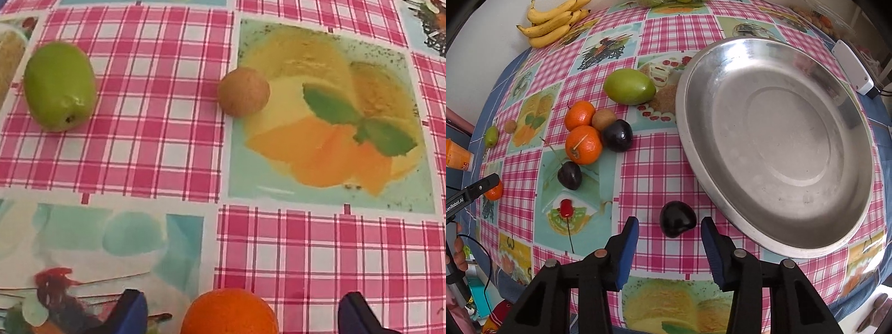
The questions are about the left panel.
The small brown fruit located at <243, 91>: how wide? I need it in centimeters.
2.6 centimeters
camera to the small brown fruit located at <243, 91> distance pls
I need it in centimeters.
15.5 centimeters
